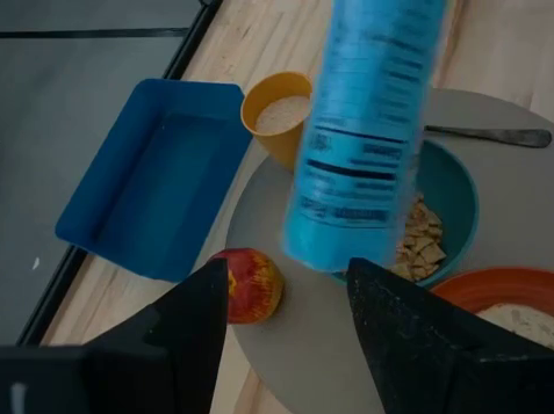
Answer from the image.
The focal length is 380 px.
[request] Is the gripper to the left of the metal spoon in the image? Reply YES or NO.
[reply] YES
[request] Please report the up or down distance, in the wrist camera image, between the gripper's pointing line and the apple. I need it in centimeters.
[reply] 11.7cm down
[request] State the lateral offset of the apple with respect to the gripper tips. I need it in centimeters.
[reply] 1.8cm left
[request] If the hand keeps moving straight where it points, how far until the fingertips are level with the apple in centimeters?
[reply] About 19.2cm
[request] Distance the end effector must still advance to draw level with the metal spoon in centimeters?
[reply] About 29.1cm
